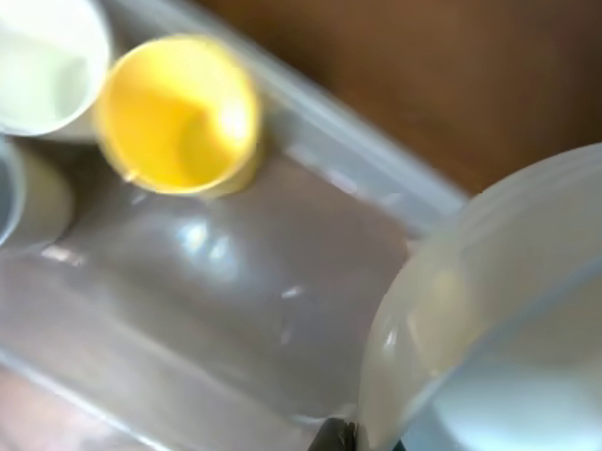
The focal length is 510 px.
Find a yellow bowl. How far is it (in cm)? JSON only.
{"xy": [176, 107], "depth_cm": 29.8}
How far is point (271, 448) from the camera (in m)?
0.354
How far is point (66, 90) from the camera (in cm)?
25.8
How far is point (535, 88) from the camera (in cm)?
36.0
